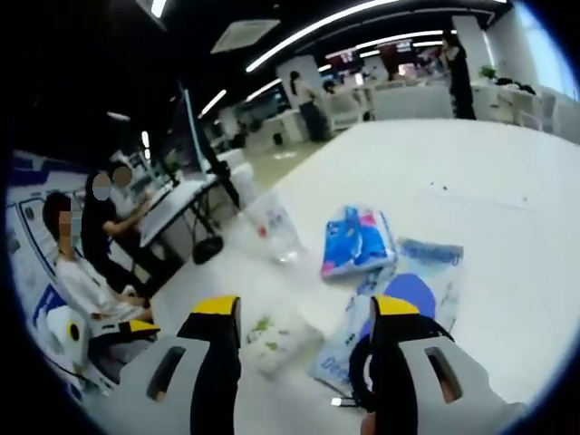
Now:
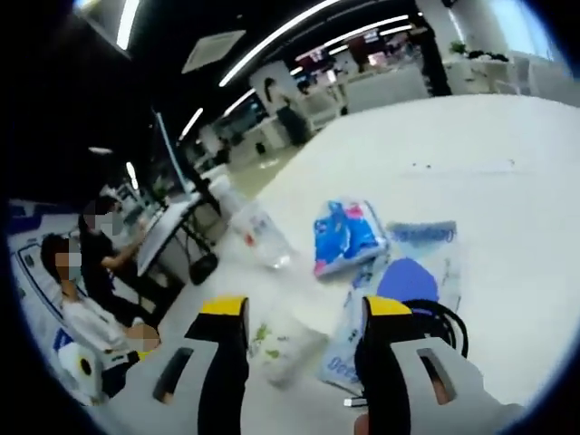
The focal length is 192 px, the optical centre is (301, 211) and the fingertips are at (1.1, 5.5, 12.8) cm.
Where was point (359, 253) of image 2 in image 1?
[367, 261]
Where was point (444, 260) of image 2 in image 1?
[447, 282]
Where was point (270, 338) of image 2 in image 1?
[271, 330]
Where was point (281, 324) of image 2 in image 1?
[284, 318]
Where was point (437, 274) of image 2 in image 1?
[437, 294]
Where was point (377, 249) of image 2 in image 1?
[385, 260]
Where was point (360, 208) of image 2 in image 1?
[373, 218]
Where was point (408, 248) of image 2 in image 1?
[415, 265]
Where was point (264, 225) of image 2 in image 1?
[280, 219]
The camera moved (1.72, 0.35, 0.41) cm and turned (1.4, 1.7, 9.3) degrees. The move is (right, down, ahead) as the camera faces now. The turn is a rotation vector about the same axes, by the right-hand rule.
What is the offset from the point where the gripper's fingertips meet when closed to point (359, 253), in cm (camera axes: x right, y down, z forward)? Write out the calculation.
Match in image 1: (367, 261)
Lens distortion: too large to triangulate
Estimated depth ≈ 23.4 cm
Right of the camera ≈ 7.4 cm
Down from the camera ≈ 5.4 cm
Offset = (right, down, depth) - fingertips = (7.4, 5.4, 23.4) - (1.1, 5.5, 12.8) = (6.3, -0.1, 10.6) cm
Between the fingers? no
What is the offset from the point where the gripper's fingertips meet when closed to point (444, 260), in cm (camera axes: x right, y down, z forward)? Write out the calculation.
Match in image 1: (447, 282)
Lens distortion: too large to triangulate
Estimated depth ≈ 17.1 cm
Right of the camera ≈ 16.5 cm
Down from the camera ≈ 5.6 cm
Offset = (right, down, depth) - fingertips = (16.5, 5.6, 17.1) - (1.1, 5.5, 12.8) = (15.4, 0.1, 4.3) cm
Between the fingers? no
